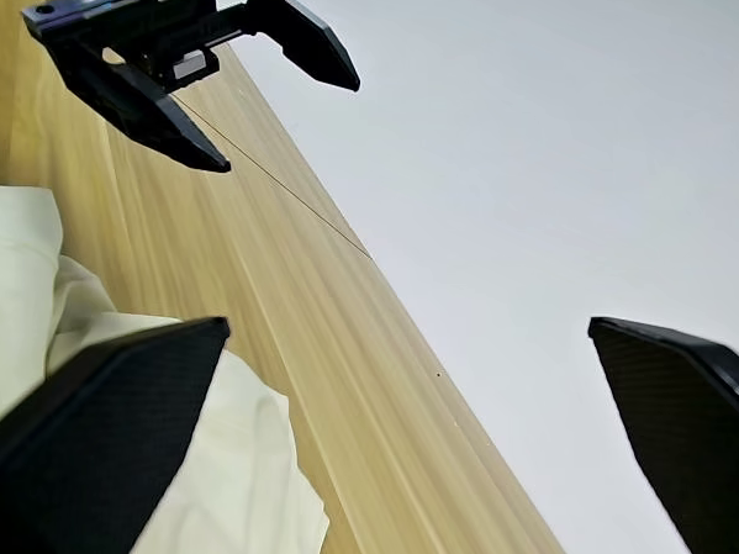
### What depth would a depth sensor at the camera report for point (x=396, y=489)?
Roughly 34.8 centimetres.

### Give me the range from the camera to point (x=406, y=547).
Roughly 30.5 centimetres.

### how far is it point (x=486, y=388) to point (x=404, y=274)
Roughly 25.8 centimetres.

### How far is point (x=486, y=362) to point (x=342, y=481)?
Roughly 42.0 centimetres.

